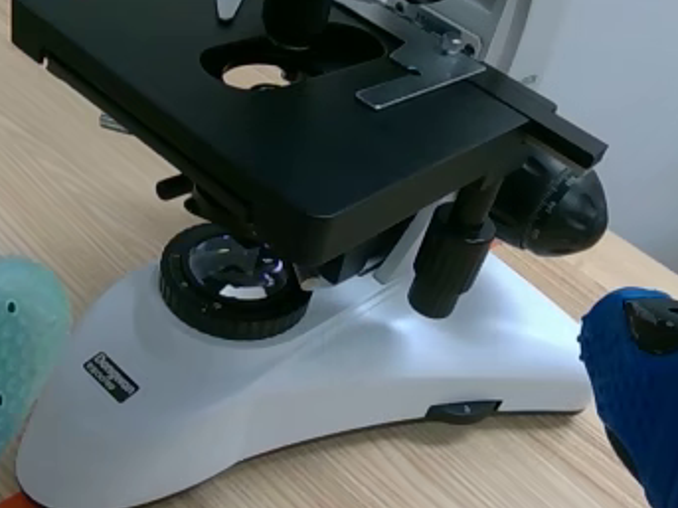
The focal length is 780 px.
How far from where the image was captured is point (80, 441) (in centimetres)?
29.8

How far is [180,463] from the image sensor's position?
0.310 m

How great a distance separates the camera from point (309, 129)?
0.763 ft

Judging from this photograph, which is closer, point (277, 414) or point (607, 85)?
point (277, 414)

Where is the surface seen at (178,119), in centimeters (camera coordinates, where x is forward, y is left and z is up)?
(22.0, 4.4, 3.7)

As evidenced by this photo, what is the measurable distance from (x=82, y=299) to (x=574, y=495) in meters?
0.276

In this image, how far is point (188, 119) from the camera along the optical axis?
22.1cm

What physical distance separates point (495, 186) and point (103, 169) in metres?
0.294

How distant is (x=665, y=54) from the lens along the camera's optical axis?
1.292 metres

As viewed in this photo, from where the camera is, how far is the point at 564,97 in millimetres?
1405

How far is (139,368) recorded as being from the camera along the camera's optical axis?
0.310 m

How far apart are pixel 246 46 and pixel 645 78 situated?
1.218 meters

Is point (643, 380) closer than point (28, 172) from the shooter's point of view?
Yes

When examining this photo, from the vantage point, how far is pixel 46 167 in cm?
48.9

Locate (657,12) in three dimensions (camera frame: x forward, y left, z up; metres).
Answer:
(1.267, -0.526, 0.398)

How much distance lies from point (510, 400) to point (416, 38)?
198mm

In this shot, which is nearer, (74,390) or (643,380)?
(643,380)

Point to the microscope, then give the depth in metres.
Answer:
(331, 182), 0.215 metres
